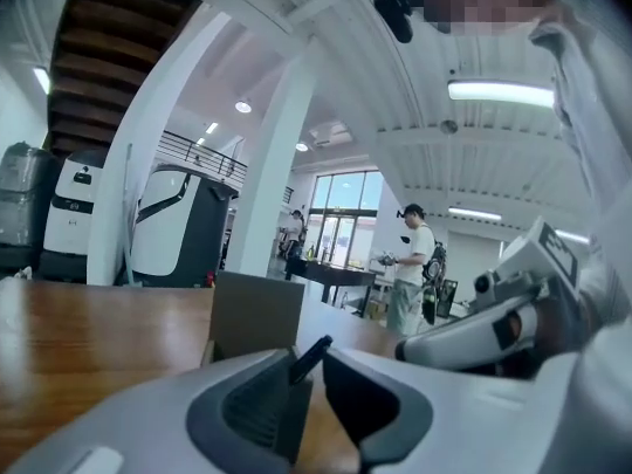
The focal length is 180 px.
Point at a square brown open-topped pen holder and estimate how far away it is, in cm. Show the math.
Location: (255, 311)
Edges: (210, 317), (297, 331)
Size in pixels = √((297 - 210)² + (331 - 317)²) = 88 px
Actual size ≈ 8.2 cm
Distance from the camera = focal length · actual size / size in pixels = 180 · 8.2 / 88 = 16.8 cm
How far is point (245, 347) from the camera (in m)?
0.150
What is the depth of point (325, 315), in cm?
56.6
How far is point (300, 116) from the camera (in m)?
1.054
